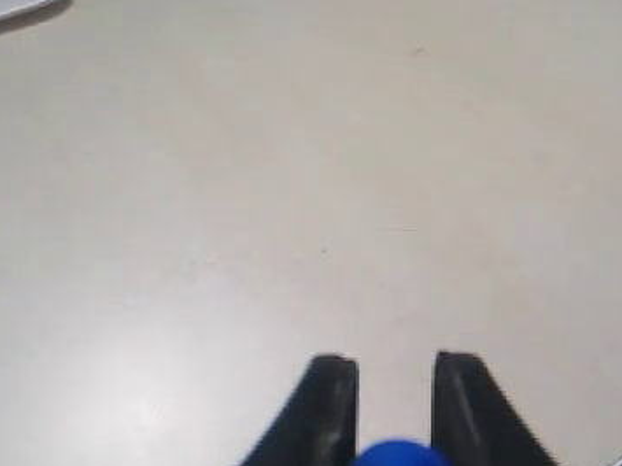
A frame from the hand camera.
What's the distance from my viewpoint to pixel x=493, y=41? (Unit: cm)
54.7 cm.
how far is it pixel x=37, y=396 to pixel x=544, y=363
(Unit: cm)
20.1 cm.
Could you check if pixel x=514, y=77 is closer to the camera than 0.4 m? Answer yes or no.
No.
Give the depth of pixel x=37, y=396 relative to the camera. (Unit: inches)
14.3 in.
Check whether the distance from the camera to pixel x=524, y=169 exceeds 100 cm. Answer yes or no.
No.
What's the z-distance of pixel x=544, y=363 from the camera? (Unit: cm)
33.0 cm.
